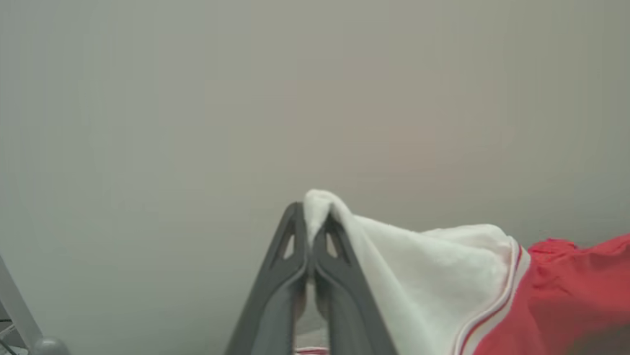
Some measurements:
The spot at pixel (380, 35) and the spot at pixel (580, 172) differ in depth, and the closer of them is the spot at pixel (380, 35).
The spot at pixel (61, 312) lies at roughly 46 cm from the camera.
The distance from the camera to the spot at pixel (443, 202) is 57 cm.
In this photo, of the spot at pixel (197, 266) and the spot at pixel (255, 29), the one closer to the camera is the spot at pixel (255, 29).
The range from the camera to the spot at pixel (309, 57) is 42 cm.
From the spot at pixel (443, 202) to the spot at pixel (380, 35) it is 28 cm.
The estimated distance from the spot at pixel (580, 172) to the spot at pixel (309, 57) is 53 cm.
